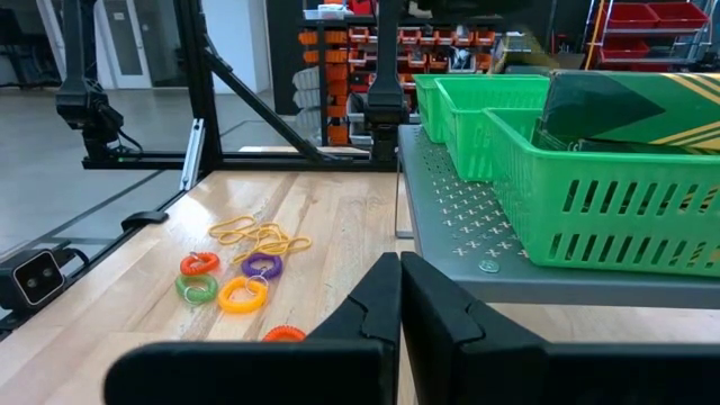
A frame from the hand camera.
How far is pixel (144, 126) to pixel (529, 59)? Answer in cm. 327 cm
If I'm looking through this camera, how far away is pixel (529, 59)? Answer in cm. 203 cm
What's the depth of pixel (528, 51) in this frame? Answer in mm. 2031 mm
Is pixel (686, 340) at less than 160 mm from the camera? No
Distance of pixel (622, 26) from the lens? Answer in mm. 3263 mm
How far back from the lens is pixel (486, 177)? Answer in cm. 26 cm
